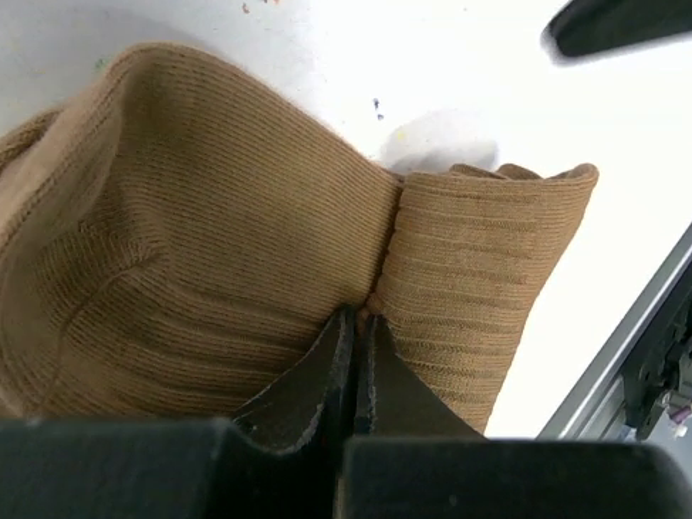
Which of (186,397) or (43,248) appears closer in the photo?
(43,248)

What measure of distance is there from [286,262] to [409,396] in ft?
0.17

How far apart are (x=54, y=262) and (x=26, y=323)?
0.034ft

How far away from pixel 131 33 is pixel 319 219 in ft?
0.18

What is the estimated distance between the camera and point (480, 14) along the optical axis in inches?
6.64

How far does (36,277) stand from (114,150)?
0.02 meters

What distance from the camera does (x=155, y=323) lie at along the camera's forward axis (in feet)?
0.35

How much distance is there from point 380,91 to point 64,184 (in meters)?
0.09

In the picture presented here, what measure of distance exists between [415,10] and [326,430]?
0.395 ft

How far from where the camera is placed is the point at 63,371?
0.09 metres

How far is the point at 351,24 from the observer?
0.454 ft

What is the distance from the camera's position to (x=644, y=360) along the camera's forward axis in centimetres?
30.5

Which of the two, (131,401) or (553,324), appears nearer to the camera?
(131,401)

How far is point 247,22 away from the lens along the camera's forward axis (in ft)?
0.40

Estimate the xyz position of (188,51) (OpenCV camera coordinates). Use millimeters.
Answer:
(-28, -37, 101)

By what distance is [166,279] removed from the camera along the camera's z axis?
11.0cm

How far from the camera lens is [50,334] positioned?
90 mm

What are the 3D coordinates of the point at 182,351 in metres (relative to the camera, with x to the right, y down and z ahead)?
(-0.032, 0.018, 0.112)

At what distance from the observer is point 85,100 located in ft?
0.28

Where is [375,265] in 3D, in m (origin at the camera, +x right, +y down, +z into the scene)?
(0.008, 0.002, 0.150)

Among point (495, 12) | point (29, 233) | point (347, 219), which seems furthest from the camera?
point (495, 12)

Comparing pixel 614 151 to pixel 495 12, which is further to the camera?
pixel 614 151

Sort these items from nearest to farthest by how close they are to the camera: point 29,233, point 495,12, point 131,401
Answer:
point 29,233, point 131,401, point 495,12
